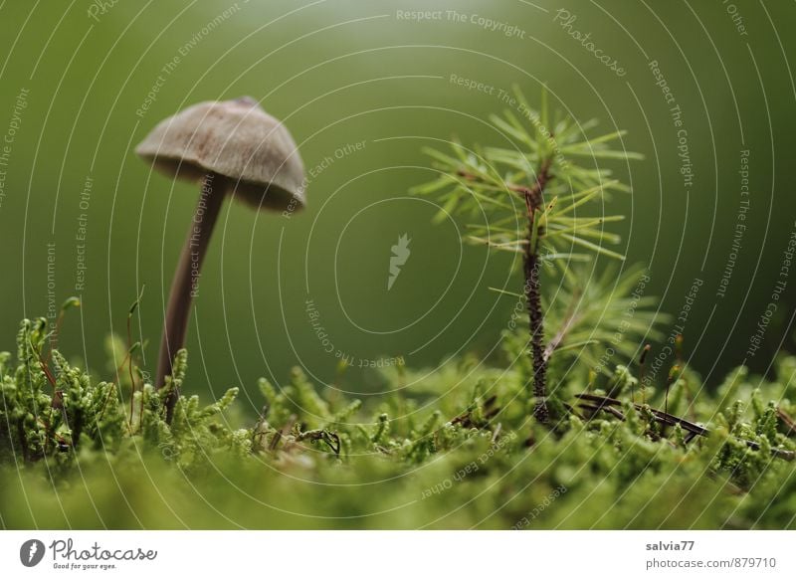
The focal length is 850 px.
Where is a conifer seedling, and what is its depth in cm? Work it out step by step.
Position in the image: (533, 202)
Endpoints: (515, 89), (548, 417)
Apparent span = √((548 - 515)² + (417 - 89)²) = 330 px
True span ≈ 5.9 cm
Depth = focal length · true span / apparent span = 850 · 5.9 / 330 = 15.2 cm
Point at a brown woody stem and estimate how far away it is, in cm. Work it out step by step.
Position in the image: (536, 294)
Endpoints: (540, 422), (542, 163)
Apparent span = √((542 - 540)² + (422 - 163)²) = 259 px
True span ≈ 4.5 cm
Depth = focal length · true span / apparent span = 850 · 4.5 / 259 = 14.8 cm
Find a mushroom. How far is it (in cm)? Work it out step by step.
Position in the image: (222, 171)
Endpoints: (168, 422), (249, 96)
Apparent span = √((249 - 168)² + (422 - 96)²) = 336 px
True span ≈ 6.2 cm
Depth = focal length · true span / apparent span = 850 · 6.2 / 336 = 15.7 cm
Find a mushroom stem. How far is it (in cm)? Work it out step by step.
Position in the image: (188, 281)
Endpoints: (166, 422), (214, 173)
Apparent span = √((214 - 166)² + (422 - 173)²) = 254 px
True span ≈ 4.7 cm
Depth = focal length · true span / apparent span = 850 · 4.7 / 254 = 15.7 cm
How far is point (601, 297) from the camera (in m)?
0.17
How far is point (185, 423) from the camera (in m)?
0.14
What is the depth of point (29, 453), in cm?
13.0
